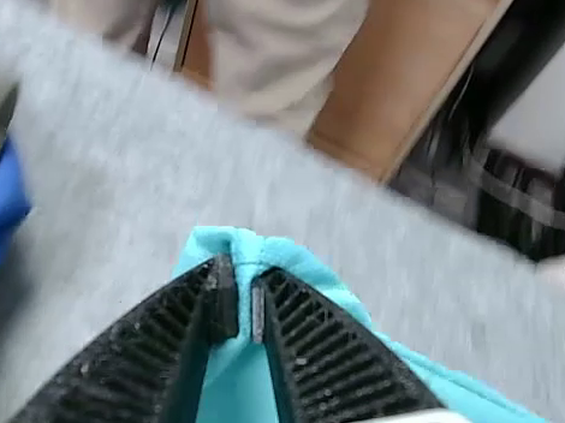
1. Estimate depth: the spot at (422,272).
roughly 34.0 cm
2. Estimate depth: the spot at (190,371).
roughly 10.3 cm
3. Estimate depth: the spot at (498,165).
roughly 135.1 cm
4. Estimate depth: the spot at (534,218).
roughly 126.3 cm
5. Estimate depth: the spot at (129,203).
roughly 30.4 cm
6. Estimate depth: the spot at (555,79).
roughly 115.1 cm
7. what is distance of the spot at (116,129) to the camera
roughly 34.3 cm
